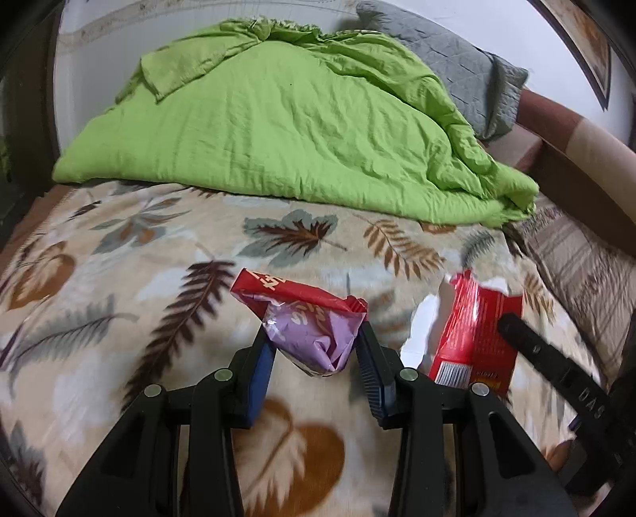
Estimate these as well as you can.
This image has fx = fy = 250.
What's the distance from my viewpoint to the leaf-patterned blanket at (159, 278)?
roughly 24.2 cm
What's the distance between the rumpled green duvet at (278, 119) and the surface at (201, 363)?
roughly 43.5 cm
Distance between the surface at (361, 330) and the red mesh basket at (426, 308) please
not in the image
